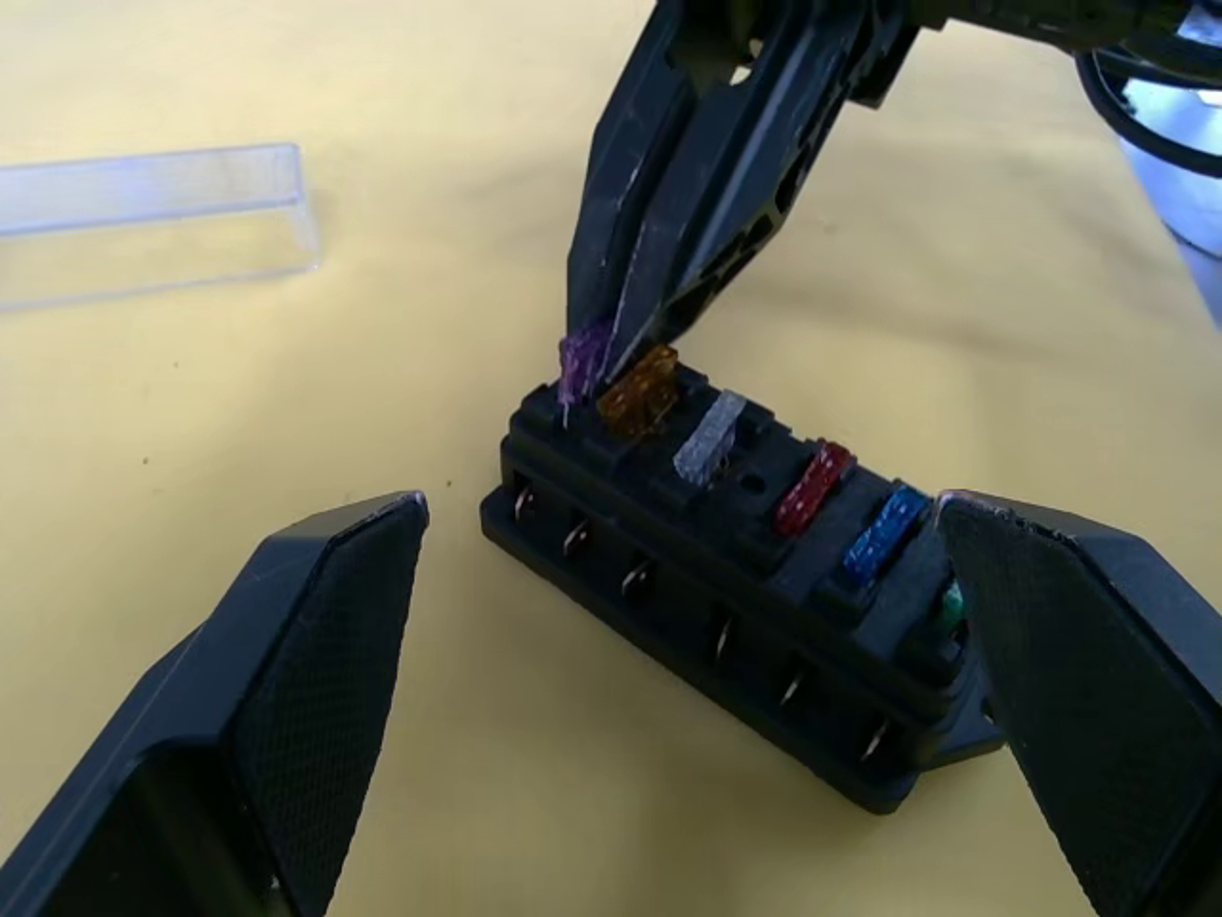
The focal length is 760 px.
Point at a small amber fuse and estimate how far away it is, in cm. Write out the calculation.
Position in the image: (642, 396)
Endpoints: (608, 429), (674, 368)
Apparent size = sqrt((674 - 608)^2 + (429 - 368)^2) = 90 px
Physical size: about 1.6 cm
Depth = focal length * physical size / apparent size = 760 * 1.6 / 90 = 13.5 cm
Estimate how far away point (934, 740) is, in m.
0.114
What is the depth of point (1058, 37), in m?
0.119
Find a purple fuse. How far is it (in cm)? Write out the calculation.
Position in the image: (583, 352)
Endpoints: (563, 414), (589, 328)
Apparent size = sqrt((589 - 563)^2 + (414 - 328)^2) = 90 px
Physical size: about 1.6 cm
Depth = focal length * physical size / apparent size = 760 * 1.6 / 90 = 13.5 cm
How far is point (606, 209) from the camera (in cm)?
13.1
